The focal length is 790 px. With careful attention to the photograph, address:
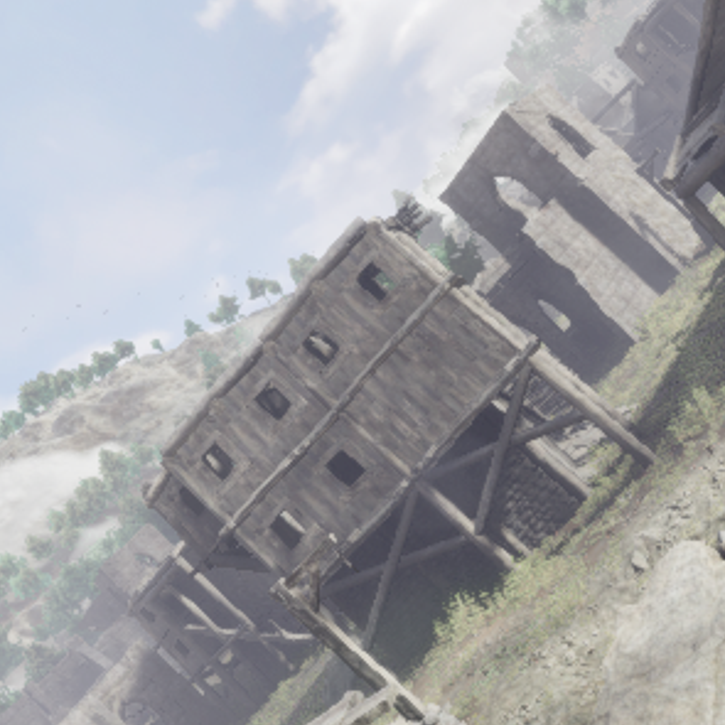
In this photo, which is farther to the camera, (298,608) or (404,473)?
(404,473)

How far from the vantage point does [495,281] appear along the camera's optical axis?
1420 inches

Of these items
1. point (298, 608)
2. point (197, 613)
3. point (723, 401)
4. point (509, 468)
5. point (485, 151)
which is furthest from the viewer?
point (197, 613)

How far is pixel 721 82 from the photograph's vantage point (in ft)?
68.9

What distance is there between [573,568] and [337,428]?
7423 mm

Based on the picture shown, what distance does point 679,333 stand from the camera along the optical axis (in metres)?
28.9

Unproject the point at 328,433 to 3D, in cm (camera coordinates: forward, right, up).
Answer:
(2228, -84, -199)

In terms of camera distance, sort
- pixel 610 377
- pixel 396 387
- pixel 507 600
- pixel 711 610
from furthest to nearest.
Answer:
pixel 610 377, pixel 396 387, pixel 507 600, pixel 711 610

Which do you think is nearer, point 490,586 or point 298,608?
point 298,608

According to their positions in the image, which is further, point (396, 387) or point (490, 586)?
point (490, 586)

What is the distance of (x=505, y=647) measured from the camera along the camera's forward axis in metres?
17.7

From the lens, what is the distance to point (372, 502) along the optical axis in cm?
2208

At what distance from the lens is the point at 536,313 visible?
36103mm

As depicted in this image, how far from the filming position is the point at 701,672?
419 inches

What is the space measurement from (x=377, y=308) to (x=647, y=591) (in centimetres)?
1028

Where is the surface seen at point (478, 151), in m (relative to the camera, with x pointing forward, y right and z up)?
(38.14, 5.84, 10.39)

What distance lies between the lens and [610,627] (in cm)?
1498

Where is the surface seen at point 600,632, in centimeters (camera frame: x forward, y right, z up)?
(1501, 473, -531)

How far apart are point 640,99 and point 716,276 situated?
25.8m

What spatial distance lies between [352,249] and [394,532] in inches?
343

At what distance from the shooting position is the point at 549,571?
2018cm

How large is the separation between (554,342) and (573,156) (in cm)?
938

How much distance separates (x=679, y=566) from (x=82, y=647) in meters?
72.5
